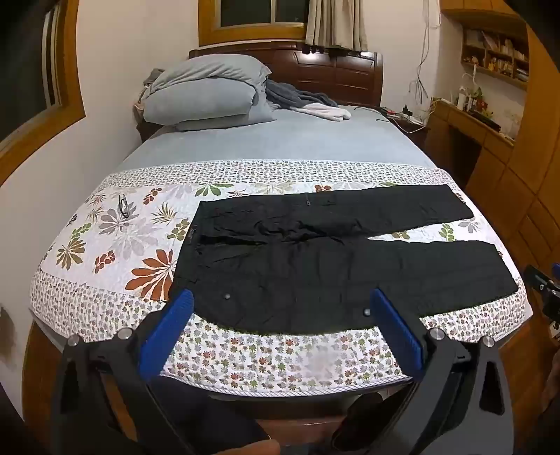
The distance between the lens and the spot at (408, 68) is 1429 millimeters.
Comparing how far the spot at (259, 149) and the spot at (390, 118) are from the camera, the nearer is the spot at (259, 149).
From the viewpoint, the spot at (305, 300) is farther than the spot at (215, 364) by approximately 92 millimeters.
